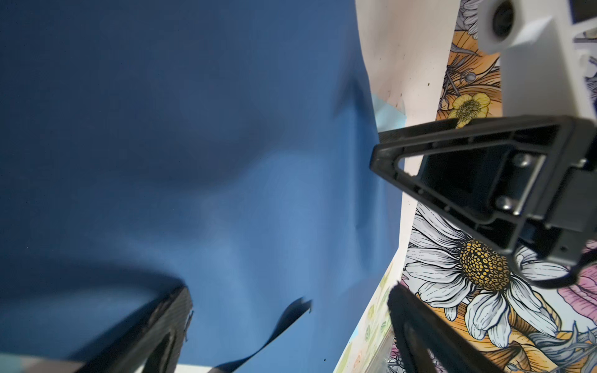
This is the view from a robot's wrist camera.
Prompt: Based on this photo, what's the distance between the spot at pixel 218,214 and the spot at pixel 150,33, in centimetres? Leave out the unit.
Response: 6.9

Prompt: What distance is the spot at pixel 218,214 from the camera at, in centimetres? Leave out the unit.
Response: 10.0

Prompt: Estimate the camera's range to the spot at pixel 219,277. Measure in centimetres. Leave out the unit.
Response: 10.8

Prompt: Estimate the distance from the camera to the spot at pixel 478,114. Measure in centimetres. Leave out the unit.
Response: 38.5

